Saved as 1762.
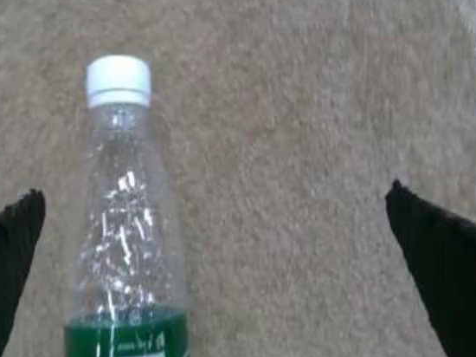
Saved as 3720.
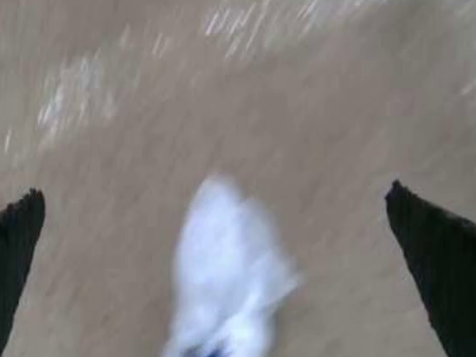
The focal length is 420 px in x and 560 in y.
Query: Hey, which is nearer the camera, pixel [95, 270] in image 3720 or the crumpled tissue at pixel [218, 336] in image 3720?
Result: The crumpled tissue at pixel [218, 336] in image 3720 is closer to the camera.
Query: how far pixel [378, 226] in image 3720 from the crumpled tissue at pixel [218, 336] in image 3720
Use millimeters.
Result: Around 119 millimetres, point to point.
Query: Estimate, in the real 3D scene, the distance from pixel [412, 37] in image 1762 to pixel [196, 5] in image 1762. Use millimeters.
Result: About 128 millimetres apart.
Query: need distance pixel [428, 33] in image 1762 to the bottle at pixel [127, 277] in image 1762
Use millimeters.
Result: Estimated: 205 millimetres.
